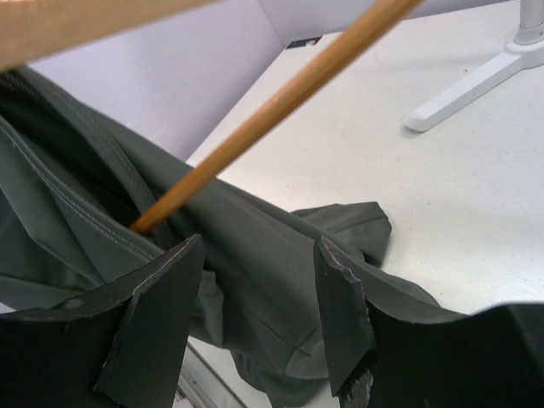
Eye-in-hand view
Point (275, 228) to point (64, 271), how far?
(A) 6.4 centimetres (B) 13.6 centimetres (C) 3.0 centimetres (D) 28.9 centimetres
(B) 13.6 centimetres
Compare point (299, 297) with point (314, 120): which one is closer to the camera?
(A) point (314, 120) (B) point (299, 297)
(B) point (299, 297)
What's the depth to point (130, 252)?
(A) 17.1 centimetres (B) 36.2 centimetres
(A) 17.1 centimetres
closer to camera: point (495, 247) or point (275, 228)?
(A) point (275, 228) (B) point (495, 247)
(A) point (275, 228)
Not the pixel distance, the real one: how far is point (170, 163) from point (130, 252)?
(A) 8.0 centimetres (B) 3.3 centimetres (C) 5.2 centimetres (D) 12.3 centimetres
(C) 5.2 centimetres
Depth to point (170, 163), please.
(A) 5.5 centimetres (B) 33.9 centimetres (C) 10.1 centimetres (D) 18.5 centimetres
(D) 18.5 centimetres
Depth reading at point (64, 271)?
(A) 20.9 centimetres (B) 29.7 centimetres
(A) 20.9 centimetres
